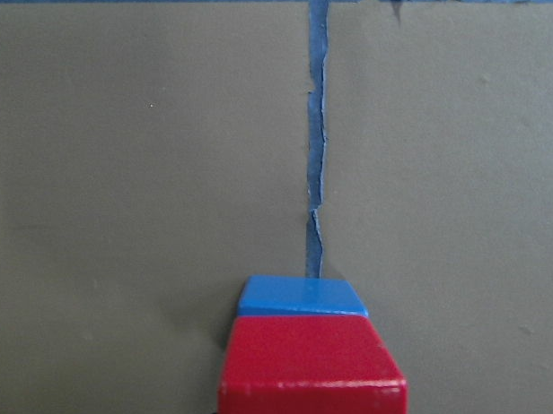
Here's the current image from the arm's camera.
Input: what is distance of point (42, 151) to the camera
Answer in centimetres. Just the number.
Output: 20.5
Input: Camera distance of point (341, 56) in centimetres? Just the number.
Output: 20.2
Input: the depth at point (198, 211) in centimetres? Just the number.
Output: 20.7
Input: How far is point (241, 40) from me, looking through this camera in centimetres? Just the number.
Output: 20.2
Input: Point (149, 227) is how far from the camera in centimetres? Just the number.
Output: 20.8
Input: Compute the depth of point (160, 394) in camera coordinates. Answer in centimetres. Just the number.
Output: 21.3
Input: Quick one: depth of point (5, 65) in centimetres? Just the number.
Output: 20.3
